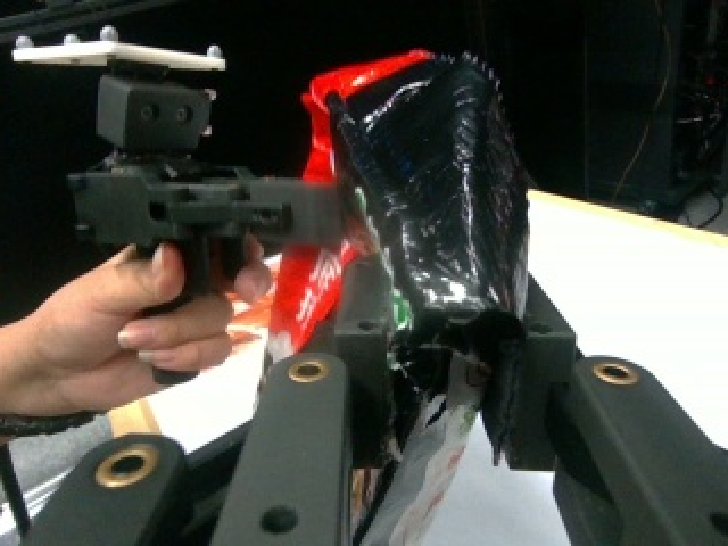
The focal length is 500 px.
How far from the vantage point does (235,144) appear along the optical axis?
1.229 metres

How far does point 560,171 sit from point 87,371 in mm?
1630

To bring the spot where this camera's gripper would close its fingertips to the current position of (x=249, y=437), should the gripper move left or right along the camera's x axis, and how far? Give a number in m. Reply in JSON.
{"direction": "left", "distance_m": 0.027}

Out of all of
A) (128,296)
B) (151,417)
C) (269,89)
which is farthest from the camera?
(269,89)

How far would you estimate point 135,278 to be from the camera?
8.79 inches

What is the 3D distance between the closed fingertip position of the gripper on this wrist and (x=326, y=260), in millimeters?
83

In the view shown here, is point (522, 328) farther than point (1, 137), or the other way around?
point (1, 137)

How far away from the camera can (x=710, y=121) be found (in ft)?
5.300

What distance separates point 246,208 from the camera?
19.5 centimetres

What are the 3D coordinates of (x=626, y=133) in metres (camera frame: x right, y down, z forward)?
(0.813, -0.433, 1.491)

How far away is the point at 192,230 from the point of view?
20.3cm

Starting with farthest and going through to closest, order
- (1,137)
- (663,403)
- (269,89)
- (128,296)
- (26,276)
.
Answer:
(269,89) → (26,276) → (1,137) → (128,296) → (663,403)

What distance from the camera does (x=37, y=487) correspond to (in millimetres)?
1299

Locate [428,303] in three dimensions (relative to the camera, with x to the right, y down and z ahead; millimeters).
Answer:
(10, 5, 74)

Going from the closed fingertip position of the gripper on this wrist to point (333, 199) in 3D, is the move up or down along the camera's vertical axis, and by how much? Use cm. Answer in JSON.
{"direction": "up", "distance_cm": 3.3}

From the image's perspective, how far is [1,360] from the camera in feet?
0.851

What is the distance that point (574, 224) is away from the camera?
556 mm

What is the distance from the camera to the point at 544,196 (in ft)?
2.068

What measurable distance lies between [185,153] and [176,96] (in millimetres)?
29

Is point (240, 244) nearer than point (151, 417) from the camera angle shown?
Yes

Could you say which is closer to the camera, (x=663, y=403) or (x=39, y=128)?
(x=663, y=403)

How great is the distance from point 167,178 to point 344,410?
191mm

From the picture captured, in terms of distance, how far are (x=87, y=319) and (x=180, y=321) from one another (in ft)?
0.138

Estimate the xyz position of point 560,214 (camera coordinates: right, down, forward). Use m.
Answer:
(0.236, -0.070, 0.583)

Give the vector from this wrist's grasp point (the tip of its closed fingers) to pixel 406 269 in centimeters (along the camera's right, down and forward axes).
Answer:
(-0.6, -0.7, -3.3)

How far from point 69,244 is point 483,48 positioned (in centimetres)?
125.4

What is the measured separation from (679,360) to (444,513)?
0.688 feet
